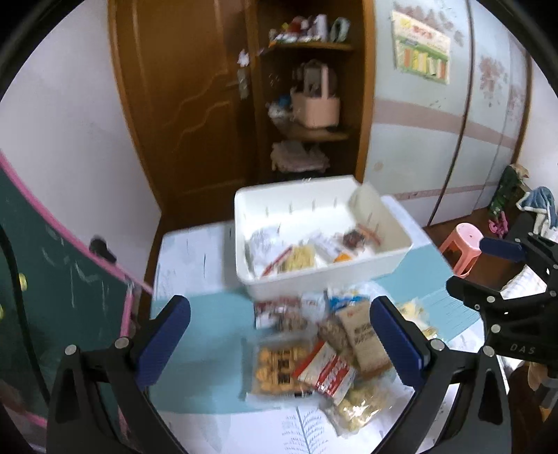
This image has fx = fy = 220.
How far from the camera would you say pixel (399, 400) is?
(A) 320 mm
(B) 223 mm
(C) 458 mm
=> (B)
Estimate depth: pixel (360, 110).
(A) 715 mm
(B) 418 mm
=> (A)
Report the depth value at pixel (130, 228).
(A) 2433 mm
(B) 1613 mm
(C) 1069 mm
(D) 709 mm
=> (C)
closer one? pixel (424, 217) / pixel (385, 334)
(A) pixel (385, 334)
(B) pixel (424, 217)
=> (A)
